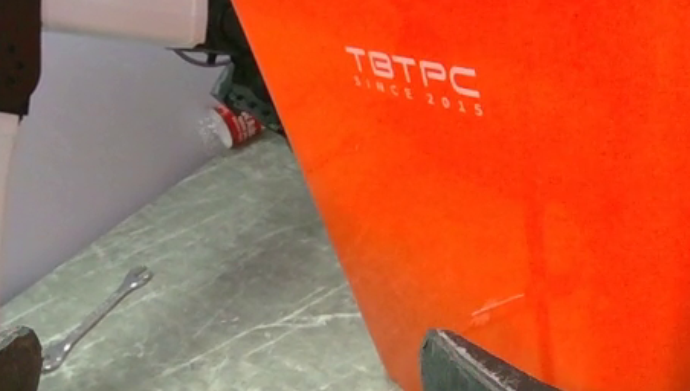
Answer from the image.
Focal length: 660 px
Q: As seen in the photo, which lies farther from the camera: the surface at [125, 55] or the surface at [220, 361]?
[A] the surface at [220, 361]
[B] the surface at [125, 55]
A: B
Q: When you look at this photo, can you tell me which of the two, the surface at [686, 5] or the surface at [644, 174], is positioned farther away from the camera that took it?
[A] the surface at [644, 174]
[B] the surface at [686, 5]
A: A
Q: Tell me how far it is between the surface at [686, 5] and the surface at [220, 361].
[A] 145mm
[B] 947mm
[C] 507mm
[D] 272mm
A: C
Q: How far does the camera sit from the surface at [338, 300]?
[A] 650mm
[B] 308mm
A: A
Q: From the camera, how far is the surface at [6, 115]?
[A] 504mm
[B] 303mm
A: A
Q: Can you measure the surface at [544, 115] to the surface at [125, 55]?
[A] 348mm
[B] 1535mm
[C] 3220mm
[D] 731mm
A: D
